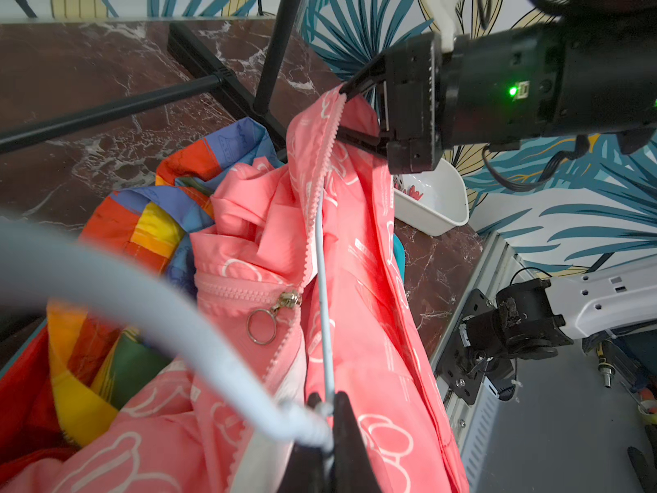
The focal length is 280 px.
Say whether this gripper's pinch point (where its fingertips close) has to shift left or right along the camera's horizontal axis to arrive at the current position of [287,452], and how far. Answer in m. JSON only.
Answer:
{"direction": "left", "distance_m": 0.017}

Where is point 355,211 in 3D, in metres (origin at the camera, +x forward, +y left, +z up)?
(0.234, -0.023, 0.027)

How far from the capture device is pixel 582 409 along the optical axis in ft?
1.705

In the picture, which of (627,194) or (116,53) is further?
(627,194)

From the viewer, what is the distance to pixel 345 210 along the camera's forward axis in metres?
0.233

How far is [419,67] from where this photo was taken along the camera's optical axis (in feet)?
0.500

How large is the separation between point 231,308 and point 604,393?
2.564 ft

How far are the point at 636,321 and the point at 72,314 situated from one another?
1.705 feet

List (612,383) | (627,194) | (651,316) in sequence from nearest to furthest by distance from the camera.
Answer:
(651,316), (627,194), (612,383)

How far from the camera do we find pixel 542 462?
1.406 ft

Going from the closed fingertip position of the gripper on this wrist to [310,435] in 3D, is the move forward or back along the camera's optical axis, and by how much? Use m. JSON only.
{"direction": "back", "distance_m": 0.023}

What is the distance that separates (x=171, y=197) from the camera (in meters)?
0.209

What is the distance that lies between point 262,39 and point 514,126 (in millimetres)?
625

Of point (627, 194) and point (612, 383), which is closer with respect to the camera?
point (627, 194)

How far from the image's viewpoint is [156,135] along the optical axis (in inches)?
15.14

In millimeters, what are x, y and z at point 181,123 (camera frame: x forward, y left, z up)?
(412, 220, 173)

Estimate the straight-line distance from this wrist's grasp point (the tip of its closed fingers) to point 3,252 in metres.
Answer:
0.088

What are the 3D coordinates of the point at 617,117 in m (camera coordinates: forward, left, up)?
(0.138, -0.145, 0.061)

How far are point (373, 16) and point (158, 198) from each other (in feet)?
2.171

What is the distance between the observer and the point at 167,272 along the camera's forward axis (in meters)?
0.199

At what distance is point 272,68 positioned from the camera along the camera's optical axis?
0.387m

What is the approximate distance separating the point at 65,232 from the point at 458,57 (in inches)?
15.12

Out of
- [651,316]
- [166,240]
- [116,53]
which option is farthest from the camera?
[116,53]

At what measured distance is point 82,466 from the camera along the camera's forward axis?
12.0cm

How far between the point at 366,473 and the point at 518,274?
717mm

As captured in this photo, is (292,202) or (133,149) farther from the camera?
(133,149)

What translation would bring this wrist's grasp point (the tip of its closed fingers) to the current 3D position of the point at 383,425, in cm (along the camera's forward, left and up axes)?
(7.1, -3.3, -5.1)
